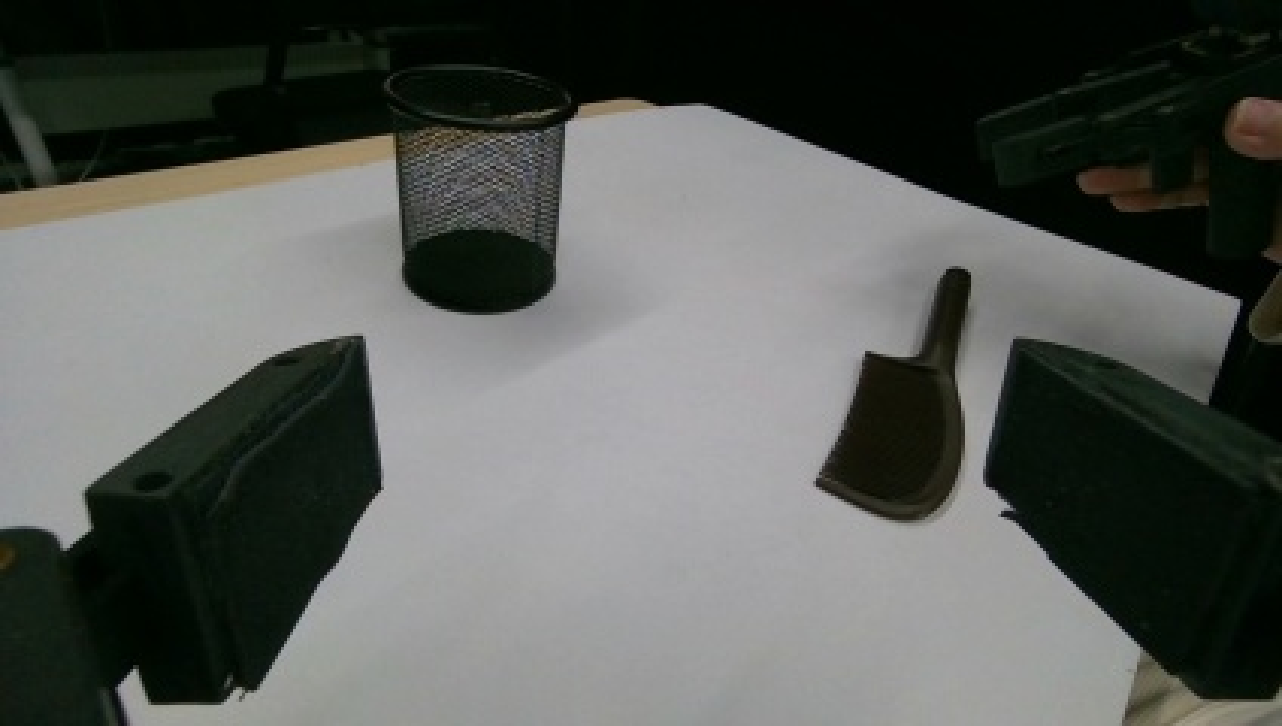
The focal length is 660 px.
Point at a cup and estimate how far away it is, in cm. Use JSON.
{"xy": [461, 246], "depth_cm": 31.3}
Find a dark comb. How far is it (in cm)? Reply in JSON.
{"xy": [893, 464], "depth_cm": 27.9}
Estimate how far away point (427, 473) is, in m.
0.246
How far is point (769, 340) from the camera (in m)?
0.354
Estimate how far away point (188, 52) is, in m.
1.413
